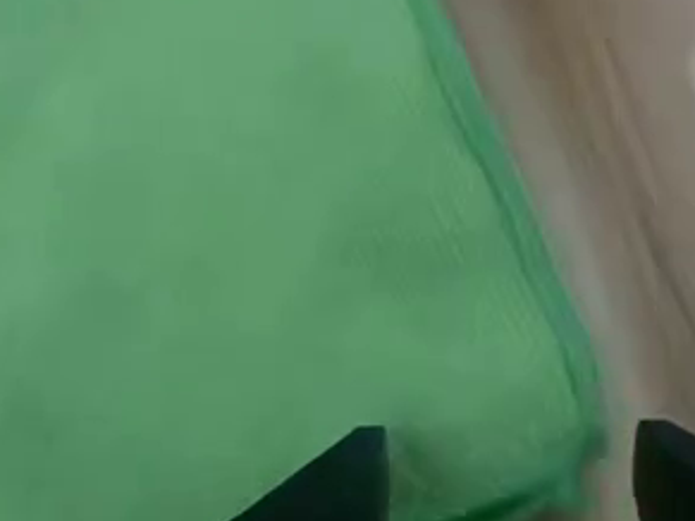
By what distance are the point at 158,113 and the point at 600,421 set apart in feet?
0.338

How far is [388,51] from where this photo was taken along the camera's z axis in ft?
0.516

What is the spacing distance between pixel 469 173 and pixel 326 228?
0.094 feet

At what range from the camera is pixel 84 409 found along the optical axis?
0.140 metres

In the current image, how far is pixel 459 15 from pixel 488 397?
0.085m

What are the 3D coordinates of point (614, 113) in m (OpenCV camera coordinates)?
(0.053, -0.029, 0.152)

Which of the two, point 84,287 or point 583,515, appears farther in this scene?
point 84,287

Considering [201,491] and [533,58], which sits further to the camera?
[533,58]

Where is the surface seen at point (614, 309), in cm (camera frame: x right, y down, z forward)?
(4.8, 0.9, 13.5)

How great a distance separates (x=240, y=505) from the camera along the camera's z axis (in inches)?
5.08

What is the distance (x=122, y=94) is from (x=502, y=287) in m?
0.085

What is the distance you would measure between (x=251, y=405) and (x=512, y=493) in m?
0.047

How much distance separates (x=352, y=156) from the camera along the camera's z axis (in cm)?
15.0

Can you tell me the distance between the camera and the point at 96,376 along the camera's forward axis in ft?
0.467

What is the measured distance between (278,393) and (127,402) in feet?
0.089

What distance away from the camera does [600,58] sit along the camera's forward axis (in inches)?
6.20

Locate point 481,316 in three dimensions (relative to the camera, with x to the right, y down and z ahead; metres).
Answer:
(0.024, 0.010, 0.134)

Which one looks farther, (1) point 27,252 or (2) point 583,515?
(1) point 27,252

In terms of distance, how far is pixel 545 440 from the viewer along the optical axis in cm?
12.3

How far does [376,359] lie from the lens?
0.135 metres

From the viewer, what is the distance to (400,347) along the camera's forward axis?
0.135 metres
